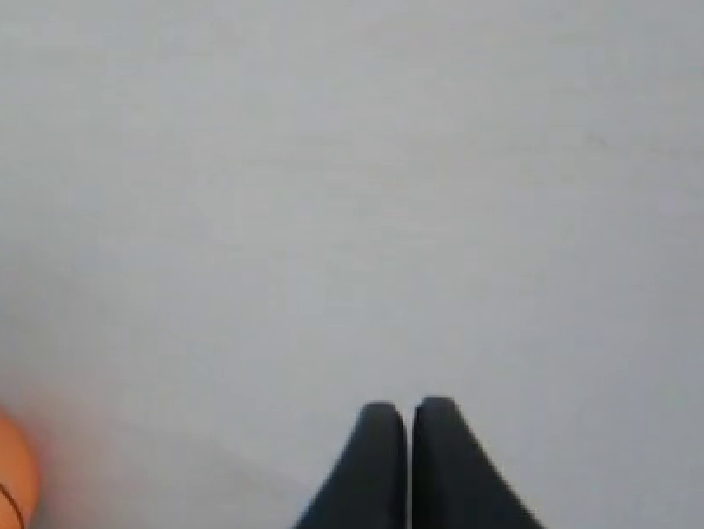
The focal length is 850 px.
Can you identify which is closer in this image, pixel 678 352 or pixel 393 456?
pixel 393 456

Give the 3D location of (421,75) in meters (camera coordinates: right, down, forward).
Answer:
(0.018, -0.050, 0.224)

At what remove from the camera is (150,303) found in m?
0.28

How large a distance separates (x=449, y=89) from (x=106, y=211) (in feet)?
0.43

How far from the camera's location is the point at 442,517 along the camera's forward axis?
0.284ft

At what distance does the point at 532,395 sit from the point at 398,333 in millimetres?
41

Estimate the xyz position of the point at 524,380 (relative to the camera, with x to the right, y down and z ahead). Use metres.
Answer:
(0.043, 0.029, 0.214)

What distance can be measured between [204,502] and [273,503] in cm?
2.8

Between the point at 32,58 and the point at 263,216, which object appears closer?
the point at 263,216

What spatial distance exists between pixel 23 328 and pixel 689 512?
235 millimetres

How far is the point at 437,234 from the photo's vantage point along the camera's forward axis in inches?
8.85

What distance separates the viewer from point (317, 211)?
0.807 feet

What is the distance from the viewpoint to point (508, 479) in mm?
218

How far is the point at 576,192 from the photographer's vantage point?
0.20 metres

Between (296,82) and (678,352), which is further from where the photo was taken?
(296,82)

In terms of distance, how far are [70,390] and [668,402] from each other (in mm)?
206

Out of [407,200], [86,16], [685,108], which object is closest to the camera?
[685,108]

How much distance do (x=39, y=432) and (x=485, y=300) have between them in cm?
18.5

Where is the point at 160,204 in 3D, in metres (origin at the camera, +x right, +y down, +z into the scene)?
(-0.061, -0.019, 0.280)

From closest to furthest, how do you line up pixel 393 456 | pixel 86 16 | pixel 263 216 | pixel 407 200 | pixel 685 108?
pixel 393 456, pixel 685 108, pixel 407 200, pixel 263 216, pixel 86 16

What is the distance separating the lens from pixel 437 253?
0.739ft

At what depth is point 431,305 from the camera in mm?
227

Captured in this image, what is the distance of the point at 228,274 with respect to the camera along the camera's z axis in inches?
10.47
